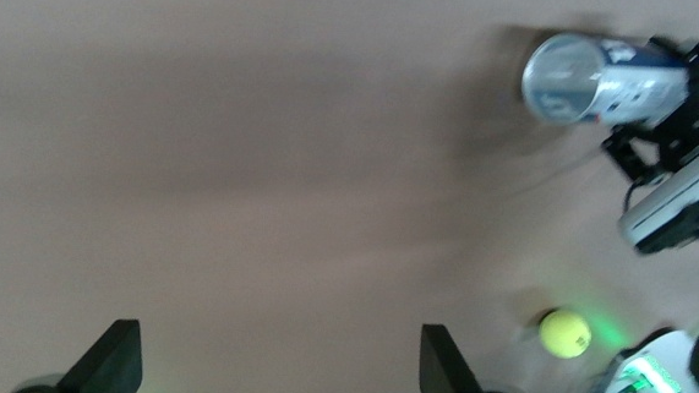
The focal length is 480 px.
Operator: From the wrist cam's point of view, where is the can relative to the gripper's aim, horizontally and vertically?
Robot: 239 mm right; 119 mm up
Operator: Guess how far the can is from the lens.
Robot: Approximately 400 mm
